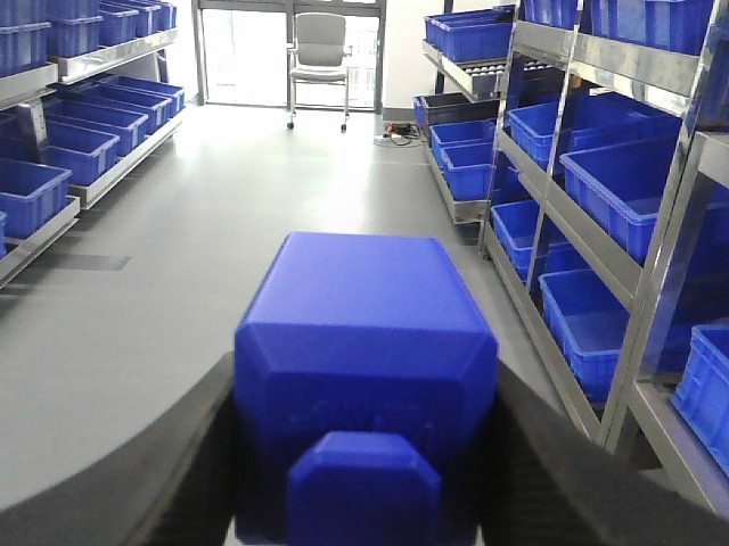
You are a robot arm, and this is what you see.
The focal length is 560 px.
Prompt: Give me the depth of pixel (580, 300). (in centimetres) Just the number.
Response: 177.6

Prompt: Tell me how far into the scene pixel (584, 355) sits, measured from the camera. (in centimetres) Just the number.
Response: 138.3

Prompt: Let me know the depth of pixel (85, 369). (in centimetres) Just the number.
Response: 172.7

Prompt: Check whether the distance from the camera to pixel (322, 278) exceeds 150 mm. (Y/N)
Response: N

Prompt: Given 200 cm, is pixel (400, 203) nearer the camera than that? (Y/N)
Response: N

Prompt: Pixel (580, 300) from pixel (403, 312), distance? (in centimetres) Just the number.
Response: 181.0

